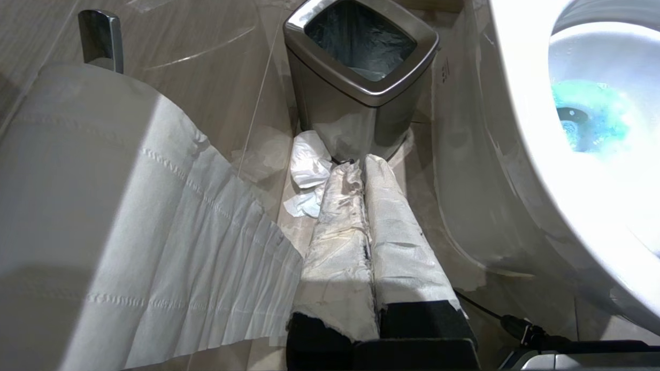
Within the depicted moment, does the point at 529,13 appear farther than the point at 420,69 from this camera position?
No

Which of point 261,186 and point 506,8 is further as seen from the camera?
point 261,186

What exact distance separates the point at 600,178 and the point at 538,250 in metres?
0.221

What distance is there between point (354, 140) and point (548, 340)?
1.372ft

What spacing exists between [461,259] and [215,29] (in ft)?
2.000

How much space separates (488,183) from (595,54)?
0.755 feet

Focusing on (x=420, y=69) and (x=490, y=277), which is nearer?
(x=420, y=69)

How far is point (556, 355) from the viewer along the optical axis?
40.7 cm

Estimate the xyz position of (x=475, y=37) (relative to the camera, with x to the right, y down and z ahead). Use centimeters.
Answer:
(18.3, -18.8, 44.1)

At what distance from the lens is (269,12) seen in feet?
1.689

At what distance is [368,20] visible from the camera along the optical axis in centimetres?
60.2

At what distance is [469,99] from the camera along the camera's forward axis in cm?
55.6

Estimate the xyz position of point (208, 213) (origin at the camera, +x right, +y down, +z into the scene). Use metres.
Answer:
(-0.061, 0.014, 0.172)

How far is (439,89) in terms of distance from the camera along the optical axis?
30.22 inches

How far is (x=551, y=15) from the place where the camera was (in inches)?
15.73

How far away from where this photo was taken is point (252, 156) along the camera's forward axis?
507mm

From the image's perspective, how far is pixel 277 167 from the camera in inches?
26.74
